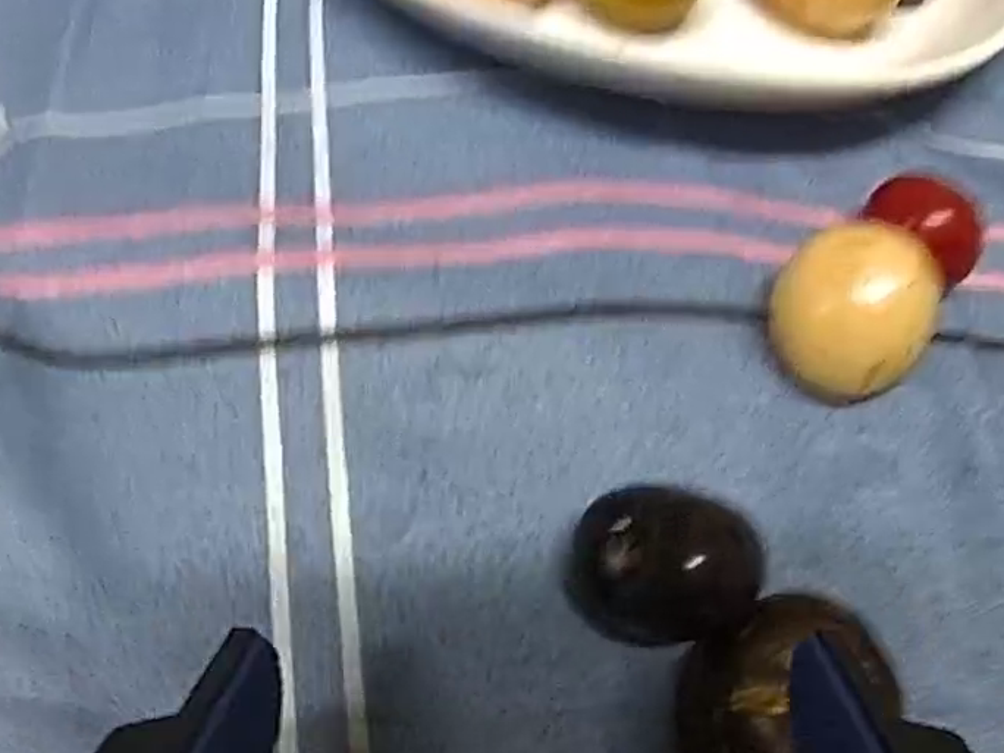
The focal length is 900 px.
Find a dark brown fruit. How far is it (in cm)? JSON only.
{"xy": [658, 570], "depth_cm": 15.3}
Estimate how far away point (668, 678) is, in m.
0.17
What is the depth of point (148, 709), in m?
0.15
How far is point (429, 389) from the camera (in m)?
0.19
